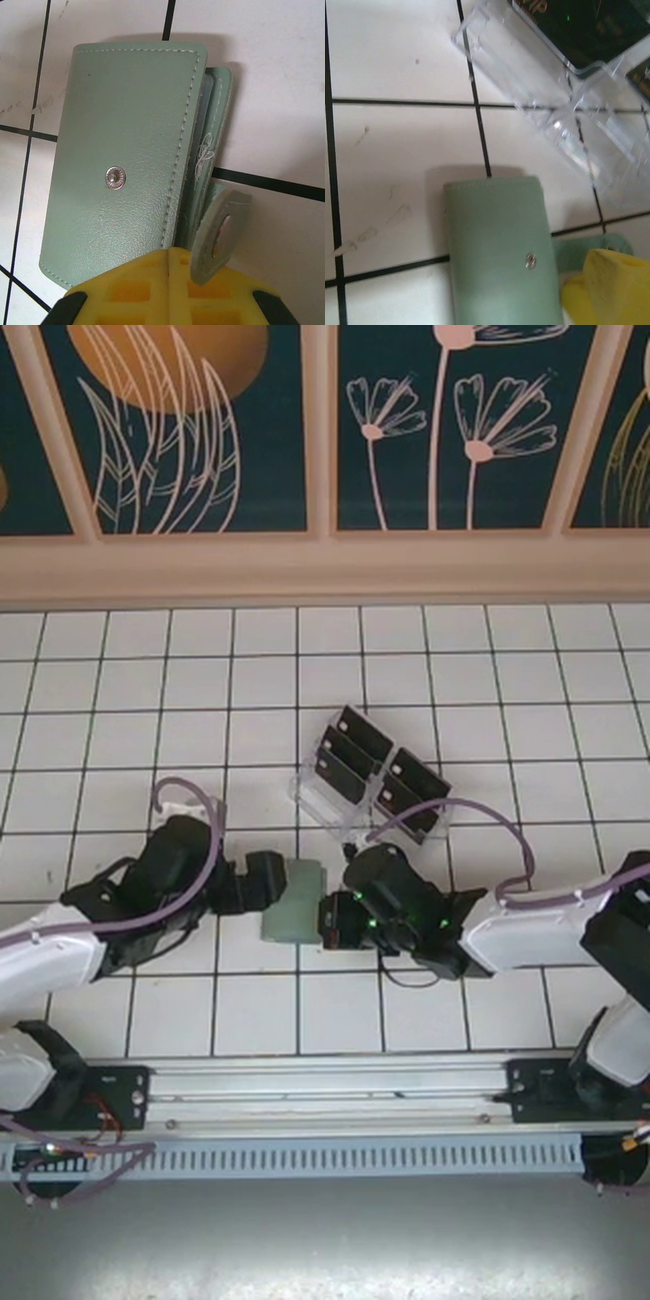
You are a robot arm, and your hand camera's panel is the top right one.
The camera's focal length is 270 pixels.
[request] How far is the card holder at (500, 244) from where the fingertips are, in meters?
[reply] 0.070 m
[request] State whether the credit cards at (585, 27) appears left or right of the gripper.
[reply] right
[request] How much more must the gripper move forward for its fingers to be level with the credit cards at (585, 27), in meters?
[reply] 0.136 m
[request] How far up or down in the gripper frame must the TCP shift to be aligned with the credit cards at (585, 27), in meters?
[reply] up 0.075 m
